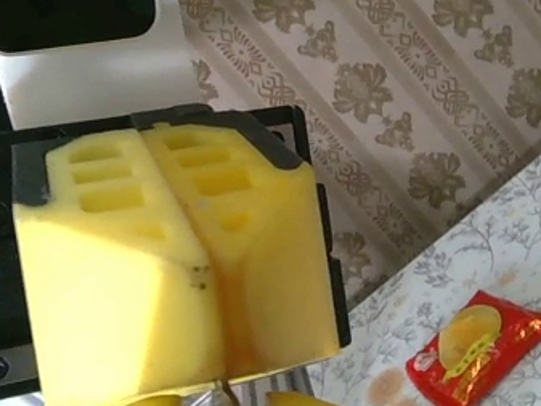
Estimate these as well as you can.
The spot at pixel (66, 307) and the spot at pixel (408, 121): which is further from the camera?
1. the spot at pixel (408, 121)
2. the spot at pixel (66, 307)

1. the spot at pixel (408, 121)

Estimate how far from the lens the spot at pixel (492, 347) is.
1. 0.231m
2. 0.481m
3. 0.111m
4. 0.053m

2. 0.481m

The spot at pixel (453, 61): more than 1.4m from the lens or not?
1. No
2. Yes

1. No

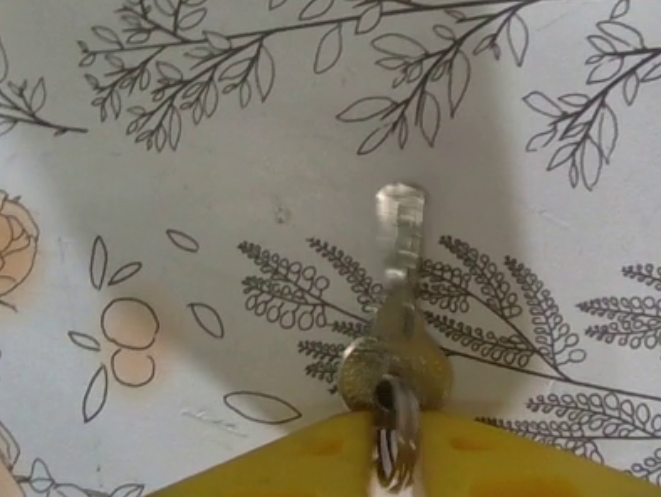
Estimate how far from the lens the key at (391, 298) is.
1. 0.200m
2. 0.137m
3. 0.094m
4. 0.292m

3. 0.094m

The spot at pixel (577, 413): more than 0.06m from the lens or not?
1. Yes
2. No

1. Yes

